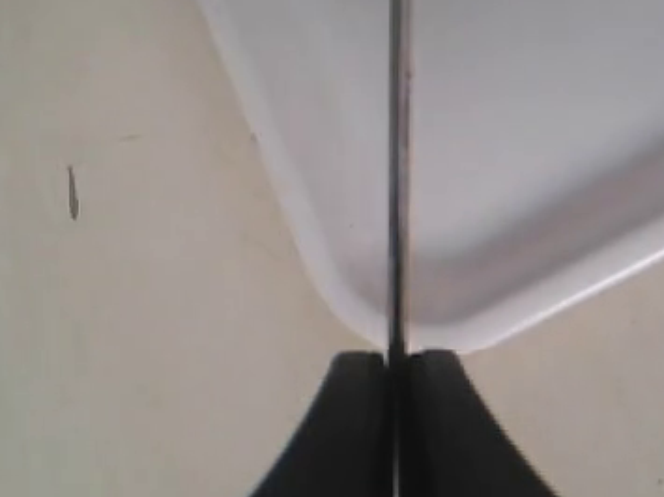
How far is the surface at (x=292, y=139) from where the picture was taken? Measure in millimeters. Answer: about 209 mm
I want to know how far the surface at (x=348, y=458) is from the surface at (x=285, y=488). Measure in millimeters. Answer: about 8 mm
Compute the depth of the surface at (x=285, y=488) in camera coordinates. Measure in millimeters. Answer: about 86 mm
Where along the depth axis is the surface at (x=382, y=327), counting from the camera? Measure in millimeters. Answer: about 193 mm
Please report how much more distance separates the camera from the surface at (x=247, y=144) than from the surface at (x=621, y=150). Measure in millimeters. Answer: about 46 mm
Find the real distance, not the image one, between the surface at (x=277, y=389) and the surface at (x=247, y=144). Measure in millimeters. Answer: about 57 mm
